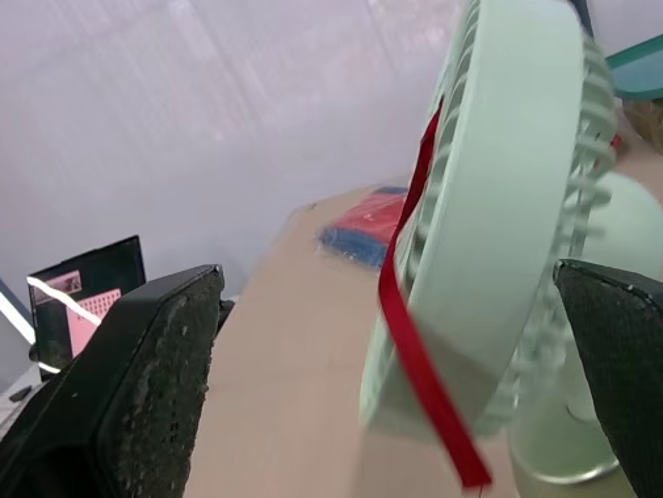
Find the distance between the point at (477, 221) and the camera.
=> About 102 millimeters.
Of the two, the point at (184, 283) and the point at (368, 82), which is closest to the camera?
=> The point at (184, 283).
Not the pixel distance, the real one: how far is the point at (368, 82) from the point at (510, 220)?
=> About 753 millimeters.
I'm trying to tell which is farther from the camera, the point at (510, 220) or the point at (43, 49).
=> The point at (43, 49).
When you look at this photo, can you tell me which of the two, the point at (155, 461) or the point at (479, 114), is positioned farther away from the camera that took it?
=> The point at (479, 114).
